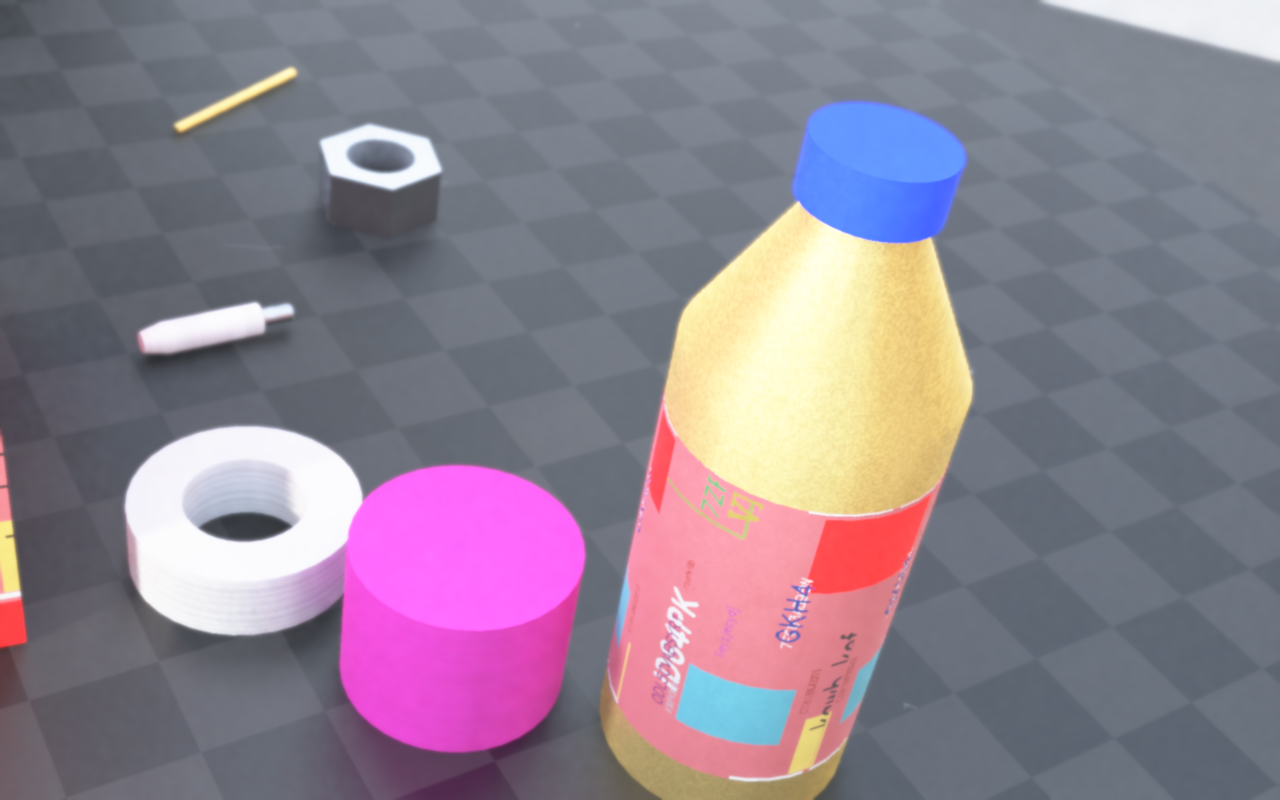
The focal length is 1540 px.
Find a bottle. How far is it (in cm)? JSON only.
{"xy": [792, 474], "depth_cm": 30.2}
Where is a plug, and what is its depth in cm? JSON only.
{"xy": [212, 328], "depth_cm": 47.2}
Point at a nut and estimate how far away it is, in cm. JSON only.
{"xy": [375, 193], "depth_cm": 53.0}
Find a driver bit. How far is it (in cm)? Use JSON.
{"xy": [233, 101], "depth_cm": 59.4}
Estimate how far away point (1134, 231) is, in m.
0.631
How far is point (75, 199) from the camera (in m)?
0.529
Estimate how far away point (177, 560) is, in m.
0.378
